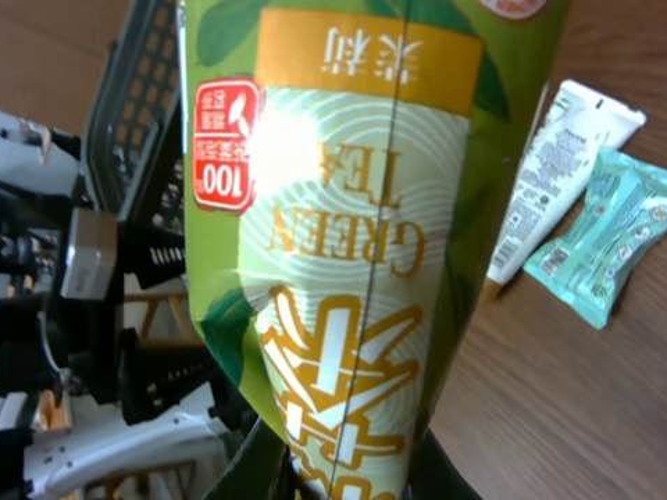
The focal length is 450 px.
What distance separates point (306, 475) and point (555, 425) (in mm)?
401

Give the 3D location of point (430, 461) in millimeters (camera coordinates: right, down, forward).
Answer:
(14, 30, 63)

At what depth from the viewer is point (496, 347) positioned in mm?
446

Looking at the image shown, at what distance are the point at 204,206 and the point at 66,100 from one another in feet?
2.897

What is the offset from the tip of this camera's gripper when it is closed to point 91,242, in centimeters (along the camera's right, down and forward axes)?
(-14.0, -3.9, 16.3)

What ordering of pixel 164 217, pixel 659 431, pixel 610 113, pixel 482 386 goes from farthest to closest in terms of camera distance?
pixel 164 217 → pixel 482 386 → pixel 610 113 → pixel 659 431

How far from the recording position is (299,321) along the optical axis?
0.205 feet

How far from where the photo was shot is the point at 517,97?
0.063 m

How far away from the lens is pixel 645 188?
0.348 m

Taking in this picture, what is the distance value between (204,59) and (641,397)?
0.414 meters

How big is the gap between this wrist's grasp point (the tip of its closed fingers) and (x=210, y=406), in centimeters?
43.3

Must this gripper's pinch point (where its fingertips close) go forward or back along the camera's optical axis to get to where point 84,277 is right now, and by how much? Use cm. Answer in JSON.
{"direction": "forward", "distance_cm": 17.5}

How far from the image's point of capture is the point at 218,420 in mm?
489

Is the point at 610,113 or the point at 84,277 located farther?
the point at 610,113

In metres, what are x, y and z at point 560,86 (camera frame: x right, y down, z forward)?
(0.209, -0.150, 0.408)

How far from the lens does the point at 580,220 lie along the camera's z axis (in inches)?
14.95

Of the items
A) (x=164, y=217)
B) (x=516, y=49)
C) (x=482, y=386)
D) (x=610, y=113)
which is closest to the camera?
(x=516, y=49)

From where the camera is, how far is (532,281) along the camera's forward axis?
16.90 inches

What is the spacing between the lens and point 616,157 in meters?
0.371

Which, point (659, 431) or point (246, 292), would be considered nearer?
point (246, 292)

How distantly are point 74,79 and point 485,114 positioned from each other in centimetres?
90.0

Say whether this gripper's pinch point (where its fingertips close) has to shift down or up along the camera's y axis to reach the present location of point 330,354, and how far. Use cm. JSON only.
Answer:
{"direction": "up", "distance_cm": 2.0}

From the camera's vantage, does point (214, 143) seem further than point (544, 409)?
No

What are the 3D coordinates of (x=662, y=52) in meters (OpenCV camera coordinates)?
(0.280, -0.169, 0.374)

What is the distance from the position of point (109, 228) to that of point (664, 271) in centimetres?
40.6

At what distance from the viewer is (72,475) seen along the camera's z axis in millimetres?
460

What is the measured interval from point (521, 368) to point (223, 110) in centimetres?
43.2
